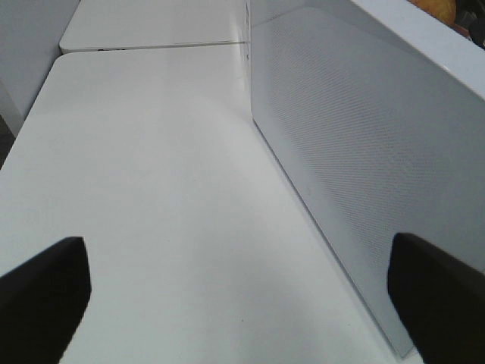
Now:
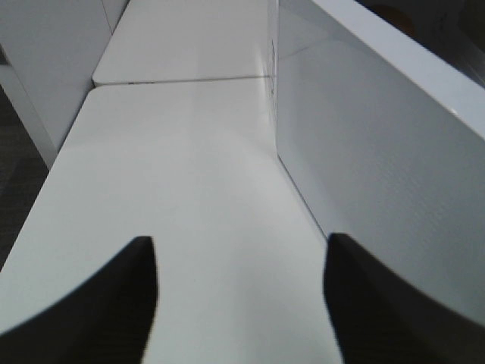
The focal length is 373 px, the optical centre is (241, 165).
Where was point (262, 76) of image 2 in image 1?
[237, 42]
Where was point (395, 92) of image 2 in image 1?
[365, 38]
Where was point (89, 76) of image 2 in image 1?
[55, 42]
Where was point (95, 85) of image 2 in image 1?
[63, 52]
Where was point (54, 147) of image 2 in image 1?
[21, 116]
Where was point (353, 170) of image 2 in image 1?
[325, 126]
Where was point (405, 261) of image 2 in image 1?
[375, 212]
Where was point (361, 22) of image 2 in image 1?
out of view
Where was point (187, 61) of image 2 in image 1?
[159, 27]
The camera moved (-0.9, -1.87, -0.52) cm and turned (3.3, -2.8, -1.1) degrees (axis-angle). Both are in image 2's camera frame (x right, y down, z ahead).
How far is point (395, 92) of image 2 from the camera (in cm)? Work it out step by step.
Same point in image 1: (365, 38)
Lens distortion: small
Corrected for the turn = (365, 38) rotated by (-3.3, 2.8, 1.1) degrees = (385, 62)
Parallax in y = 62 - 92 = -30 px
Pixels from centre = 62 - 165 = -103 px
Depth = (focal length · move down - pixels from centre · move ahead) / parallax = (373 · (-1.87) - (-103) · (-0.52)) / (-30) = (-697.51 - 53.56) / (-30) = -751.07 / (-30) = 25.0 cm
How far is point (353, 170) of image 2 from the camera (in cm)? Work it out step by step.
Same point in image 1: (325, 126)
Lens distortion: small
Corrected for the turn = (325, 126) rotated by (-3.3, 2.8, 1.1) degrees = (345, 149)
Parallax in y = 149 - 170 = -21 px
Pixels from centre = 149 - 165 = -16 px
Depth = (focal length · move down - pixels from centre · move ahead) / parallax = (373 · (-1.87) - (-16) · (-0.52)) / (-21) = (-697.51 - 8.32) / (-21) = -705.83 / (-21) = 33.6 cm
